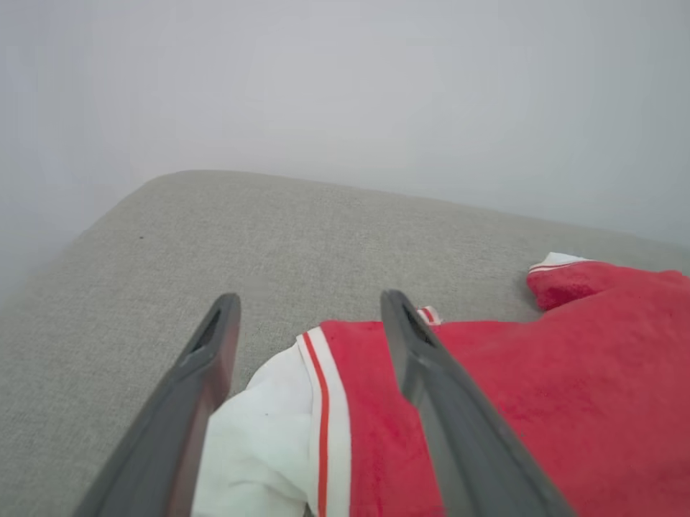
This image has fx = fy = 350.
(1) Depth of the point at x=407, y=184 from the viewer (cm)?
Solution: 60.0 centimeters.
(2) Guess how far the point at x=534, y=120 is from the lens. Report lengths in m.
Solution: 0.527 meters.
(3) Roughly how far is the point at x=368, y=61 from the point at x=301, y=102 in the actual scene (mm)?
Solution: 113 millimeters.
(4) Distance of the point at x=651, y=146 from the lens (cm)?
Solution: 54.1 centimeters.
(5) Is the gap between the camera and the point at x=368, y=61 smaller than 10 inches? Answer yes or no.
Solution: No.
